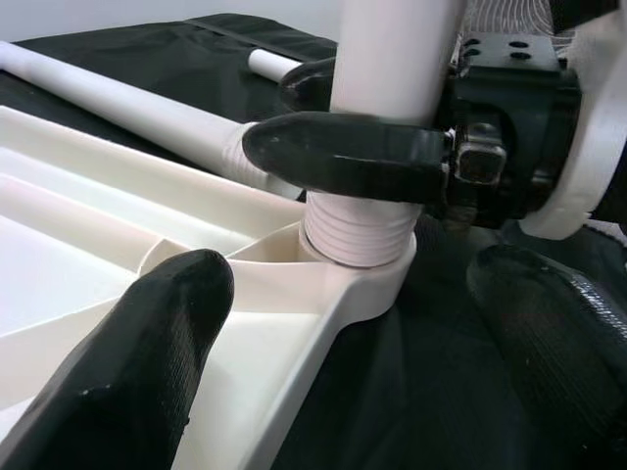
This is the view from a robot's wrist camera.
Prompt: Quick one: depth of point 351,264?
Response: The camera's distance to point 351,264 comes out to 167 mm.

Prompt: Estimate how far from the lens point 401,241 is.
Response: Point 401,241 sits 167 mm from the camera.

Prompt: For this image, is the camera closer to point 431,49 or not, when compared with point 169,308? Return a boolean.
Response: False

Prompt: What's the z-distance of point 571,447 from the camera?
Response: Point 571,447 has a depth from the camera of 64 mm.

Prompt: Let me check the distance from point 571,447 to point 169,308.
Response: From point 571,447 to point 169,308 it is 69 mm.

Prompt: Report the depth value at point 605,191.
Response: Point 605,191 appears at a camera distance of 105 mm.

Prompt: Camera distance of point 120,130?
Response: The camera is separated from point 120,130 by 306 mm.

